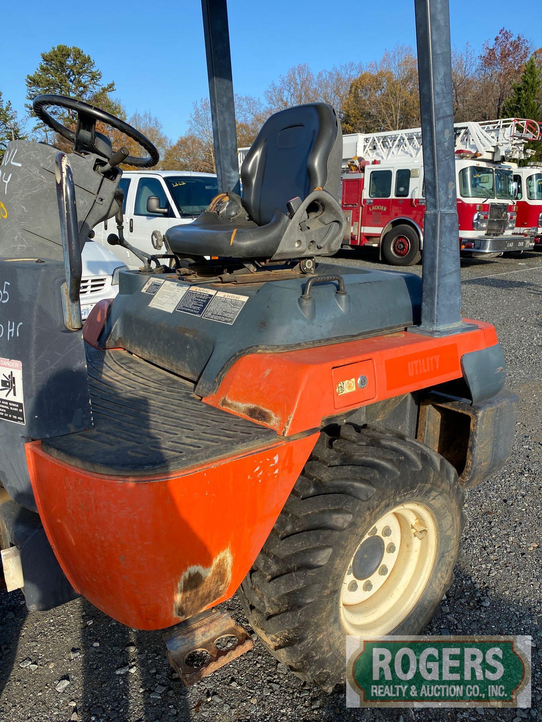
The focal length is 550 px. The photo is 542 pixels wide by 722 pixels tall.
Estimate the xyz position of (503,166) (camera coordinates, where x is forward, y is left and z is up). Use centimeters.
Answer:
(1350, -572, 479)

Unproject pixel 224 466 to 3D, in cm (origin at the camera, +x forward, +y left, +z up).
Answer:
(156, 13, -30)

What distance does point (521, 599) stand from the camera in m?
2.48

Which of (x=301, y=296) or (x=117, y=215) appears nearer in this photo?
(x=301, y=296)

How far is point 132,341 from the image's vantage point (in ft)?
8.82

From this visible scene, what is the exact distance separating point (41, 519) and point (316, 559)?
86 cm

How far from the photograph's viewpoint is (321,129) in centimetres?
278

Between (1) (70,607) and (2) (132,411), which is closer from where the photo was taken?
(2) (132,411)

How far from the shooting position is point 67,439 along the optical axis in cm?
168

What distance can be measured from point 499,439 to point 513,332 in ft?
16.6

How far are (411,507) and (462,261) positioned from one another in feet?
43.9

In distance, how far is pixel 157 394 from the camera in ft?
7.06

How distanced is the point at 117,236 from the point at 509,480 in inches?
110

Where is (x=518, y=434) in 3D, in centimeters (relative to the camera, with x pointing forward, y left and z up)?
(417, -188, -55)

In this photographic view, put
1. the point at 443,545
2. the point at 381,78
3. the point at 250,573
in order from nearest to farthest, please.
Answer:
the point at 250,573 → the point at 443,545 → the point at 381,78

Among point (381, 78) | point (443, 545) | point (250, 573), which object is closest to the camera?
point (250, 573)

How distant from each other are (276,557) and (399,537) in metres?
0.66

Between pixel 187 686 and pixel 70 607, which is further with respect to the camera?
pixel 70 607

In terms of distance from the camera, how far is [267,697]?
1.99 m

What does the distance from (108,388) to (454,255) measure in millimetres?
1517

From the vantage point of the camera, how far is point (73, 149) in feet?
7.52

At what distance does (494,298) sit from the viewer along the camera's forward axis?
9398 mm

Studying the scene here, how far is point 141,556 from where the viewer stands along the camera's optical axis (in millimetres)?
1485
